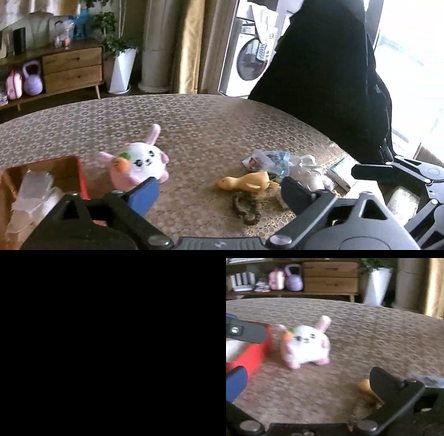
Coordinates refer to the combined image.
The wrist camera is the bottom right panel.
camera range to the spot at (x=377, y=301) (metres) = 1.90
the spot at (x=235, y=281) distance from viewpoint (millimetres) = 1886
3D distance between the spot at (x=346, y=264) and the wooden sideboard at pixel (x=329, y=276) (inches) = 7
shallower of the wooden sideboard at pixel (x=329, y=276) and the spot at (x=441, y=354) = spot at (x=441, y=354)
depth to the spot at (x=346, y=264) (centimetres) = 167
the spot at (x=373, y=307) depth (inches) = 30
